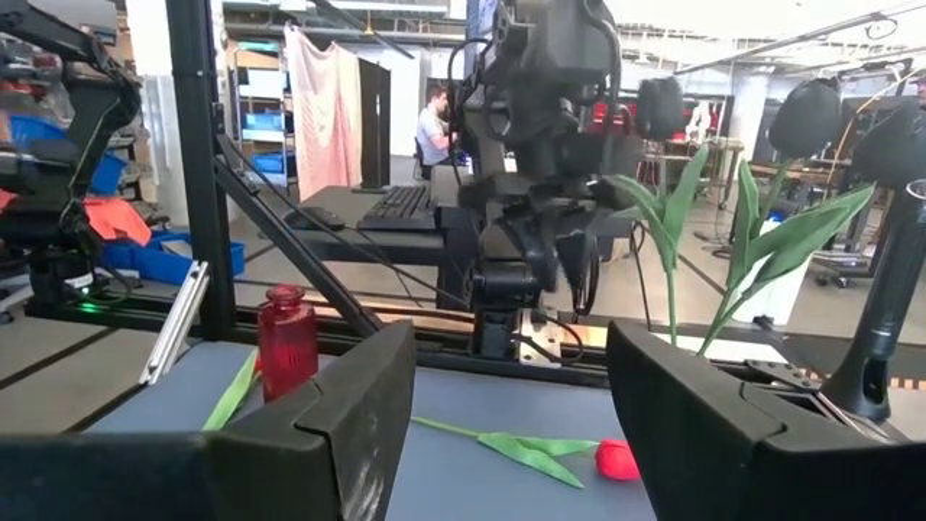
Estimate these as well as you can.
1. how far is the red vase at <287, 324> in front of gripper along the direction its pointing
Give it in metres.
~0.28 m
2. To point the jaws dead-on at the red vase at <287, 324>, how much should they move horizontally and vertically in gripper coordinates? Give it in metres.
0.18 m to the left; 0.15 m down
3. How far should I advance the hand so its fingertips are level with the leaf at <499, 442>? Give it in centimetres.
~26 cm
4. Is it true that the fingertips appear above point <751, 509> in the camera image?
Yes
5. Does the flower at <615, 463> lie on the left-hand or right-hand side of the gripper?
Right
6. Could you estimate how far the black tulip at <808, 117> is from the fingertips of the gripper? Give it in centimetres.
~26 cm
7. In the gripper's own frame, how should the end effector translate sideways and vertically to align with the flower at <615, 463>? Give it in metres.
0.12 m to the right; 0.26 m down
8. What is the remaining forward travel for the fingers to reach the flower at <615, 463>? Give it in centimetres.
~23 cm
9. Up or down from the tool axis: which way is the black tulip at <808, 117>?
Up
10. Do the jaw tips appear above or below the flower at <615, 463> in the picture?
Above
